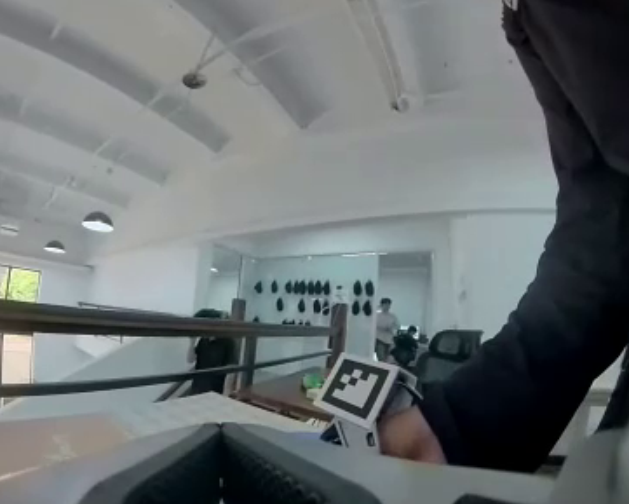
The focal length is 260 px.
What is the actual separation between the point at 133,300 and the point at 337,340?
426.3 cm

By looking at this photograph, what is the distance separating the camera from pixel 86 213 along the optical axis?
4656 mm

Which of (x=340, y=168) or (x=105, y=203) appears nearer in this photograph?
(x=340, y=168)

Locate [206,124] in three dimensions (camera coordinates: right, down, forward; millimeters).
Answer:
(-1439, -1921, 3530)

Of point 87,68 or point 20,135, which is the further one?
point 20,135

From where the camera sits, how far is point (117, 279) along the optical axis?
4.775 metres

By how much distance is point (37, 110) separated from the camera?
7.317 feet

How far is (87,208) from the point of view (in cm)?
451.3

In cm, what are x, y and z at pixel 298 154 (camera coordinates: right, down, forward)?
(-16.1, -127.5, 349.8)

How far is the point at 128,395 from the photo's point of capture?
1692 millimetres

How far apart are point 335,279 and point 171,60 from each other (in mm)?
4121

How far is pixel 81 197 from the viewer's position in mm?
4097

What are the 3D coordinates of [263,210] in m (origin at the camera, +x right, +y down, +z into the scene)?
(-0.644, -0.564, 3.491)

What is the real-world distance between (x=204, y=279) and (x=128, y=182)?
2659 millimetres

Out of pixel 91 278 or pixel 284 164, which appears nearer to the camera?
pixel 284 164

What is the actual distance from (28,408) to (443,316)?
5055mm

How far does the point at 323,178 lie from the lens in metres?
3.263

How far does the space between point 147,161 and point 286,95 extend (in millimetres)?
2813

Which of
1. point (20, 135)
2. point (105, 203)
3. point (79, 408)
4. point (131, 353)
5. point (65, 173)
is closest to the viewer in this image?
point (79, 408)

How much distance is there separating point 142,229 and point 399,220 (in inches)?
179.87

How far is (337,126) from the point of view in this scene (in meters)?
3.374

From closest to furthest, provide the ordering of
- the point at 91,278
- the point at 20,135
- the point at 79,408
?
the point at 79,408 → the point at 20,135 → the point at 91,278

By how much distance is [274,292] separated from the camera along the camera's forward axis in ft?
17.390
